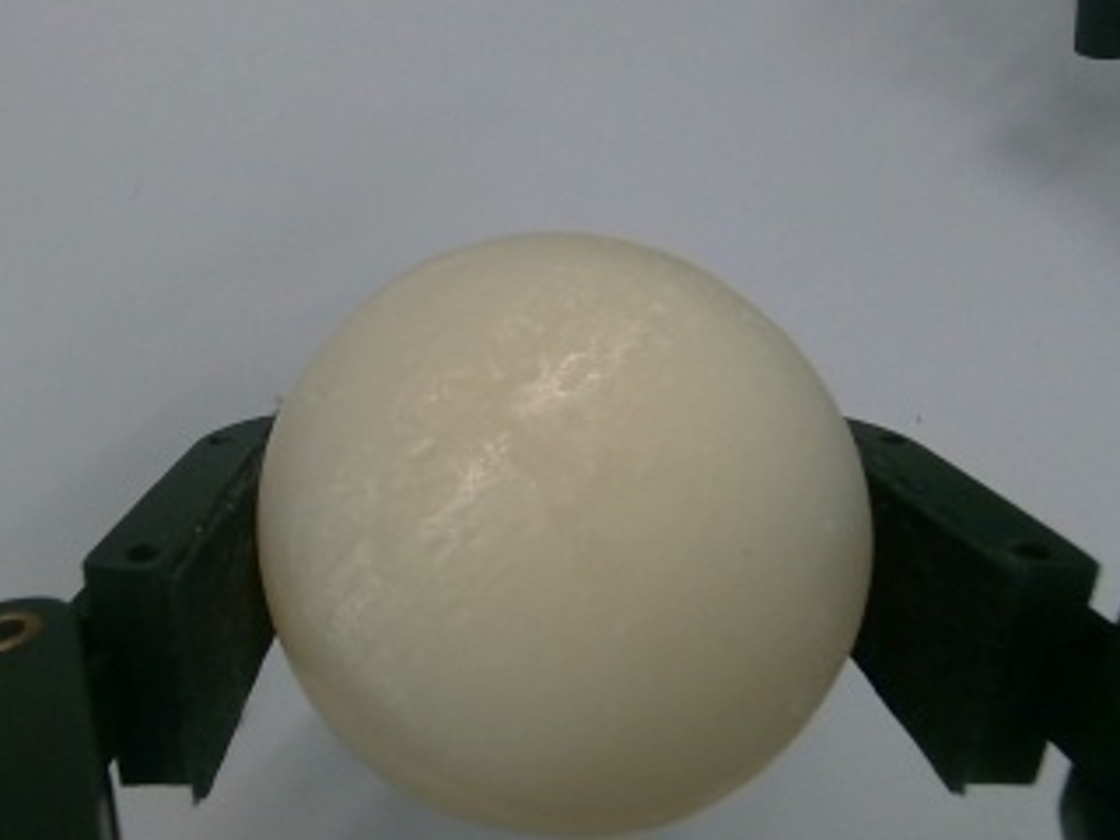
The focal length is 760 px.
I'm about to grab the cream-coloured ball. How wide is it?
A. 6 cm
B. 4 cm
A

